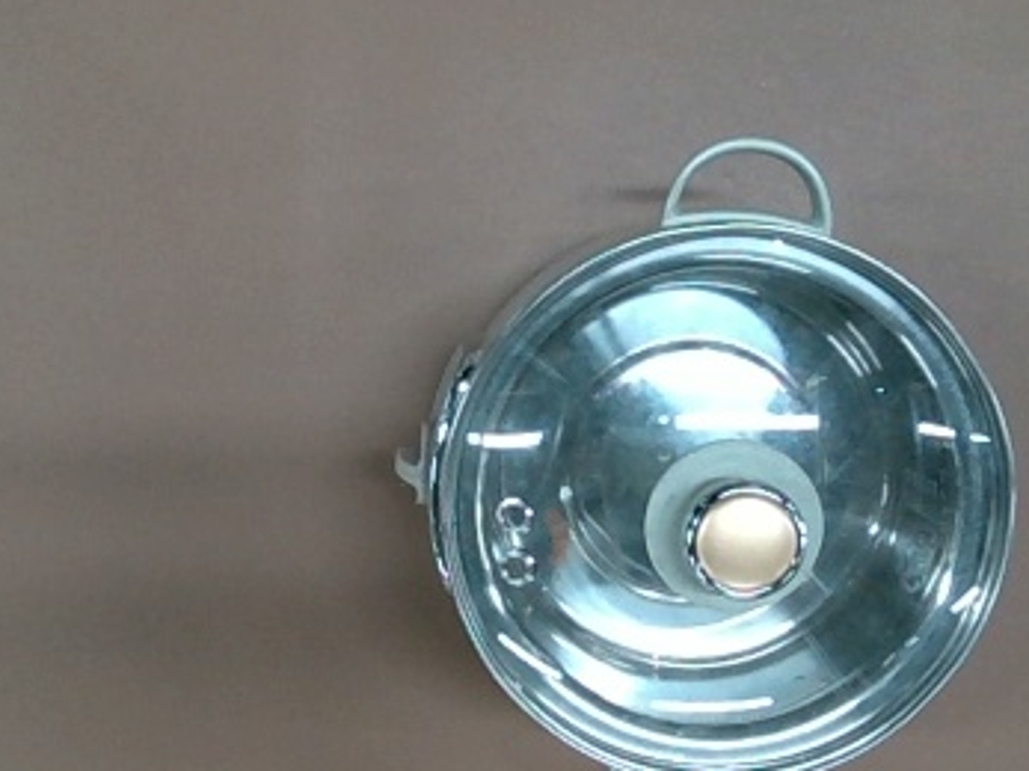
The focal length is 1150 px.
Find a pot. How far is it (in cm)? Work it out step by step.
Location: (713, 472)
Edges: (495, 677), (947, 326)
Apparent size = sqrt((947 - 495)^2 + (677 - 326)^2) = 572 px
Real size ≈ 24.1 cm
Distance = focal length * real size / apparent size = 1150 * 24.1 / 572 = 48.5 cm
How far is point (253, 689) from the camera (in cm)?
63.3
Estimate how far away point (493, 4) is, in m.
0.588
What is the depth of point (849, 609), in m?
0.540
